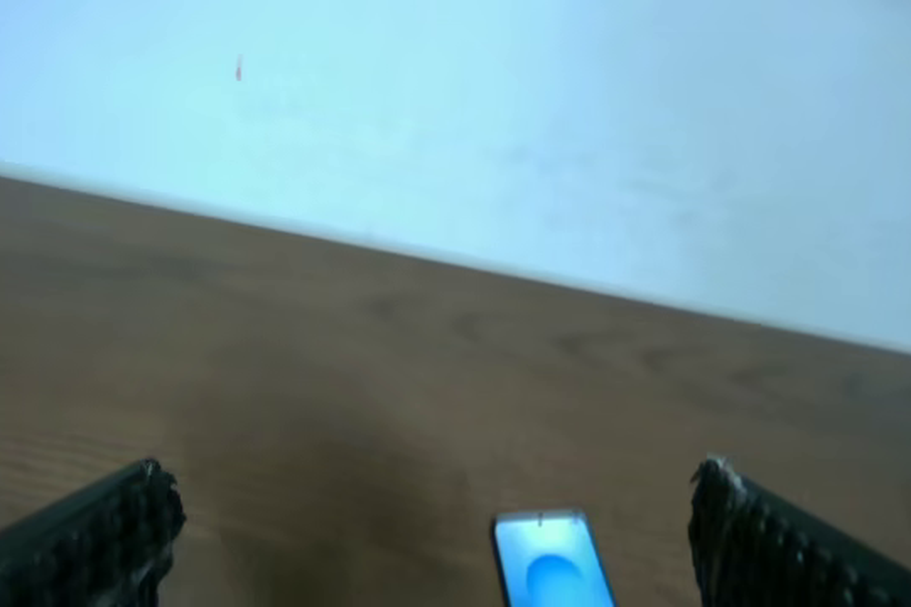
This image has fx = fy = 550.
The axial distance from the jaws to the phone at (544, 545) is 20.0 centimetres.
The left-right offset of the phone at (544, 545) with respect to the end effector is 7.2 centimetres to the right.
